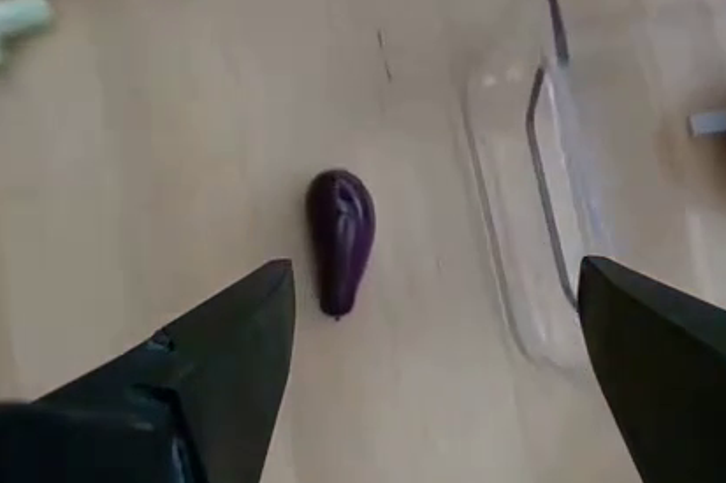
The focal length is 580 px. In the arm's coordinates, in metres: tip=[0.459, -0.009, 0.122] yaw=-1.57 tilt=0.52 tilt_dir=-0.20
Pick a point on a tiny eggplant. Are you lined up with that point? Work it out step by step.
Tiny eggplant: at (340, 236)
Spot straight below the gripper: (367, 283)
Error right in the image ≈ -0.012 m
Error up in the image ≈ 0.018 m
Image right, in the arm's axes = (cos(yaw), sin(yaw)) = (cos(-1.57), sin(-1.57)) = (0.001, -1.000)
Image up, in the arm's axes = (-sin(yaw), cos(yaw)) = (1.000, 0.001)
Move = error right × image right + error up × image up = -0.012 × (0.001, -1.000) + 0.018 × (1.000, 0.001) = (0.018, 0.012) m
New position = tip + move = (0.459, -0.009) + (0.018, 0.012) = (0.477, 0.003) m
Distance to move = √(0.018² + 0.012²) = 0.022 m
Lined up (within 0.02 m)? 0.022 ≥ 0.02, so no
